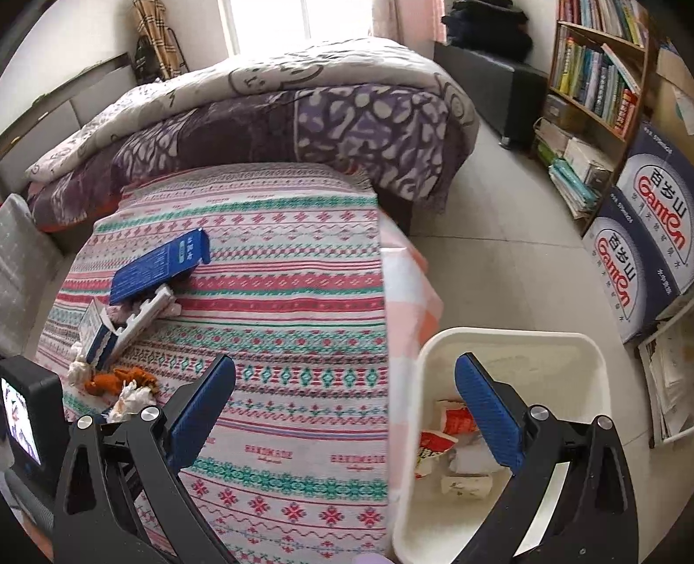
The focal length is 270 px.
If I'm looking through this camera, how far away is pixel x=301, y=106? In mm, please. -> ~403mm
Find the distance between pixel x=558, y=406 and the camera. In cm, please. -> ~23.8cm
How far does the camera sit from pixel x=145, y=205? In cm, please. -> ~37.4cm
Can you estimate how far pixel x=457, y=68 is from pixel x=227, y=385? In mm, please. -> ~1868mm
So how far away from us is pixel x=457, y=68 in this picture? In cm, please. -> ~116.8cm
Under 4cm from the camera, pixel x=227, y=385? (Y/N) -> N
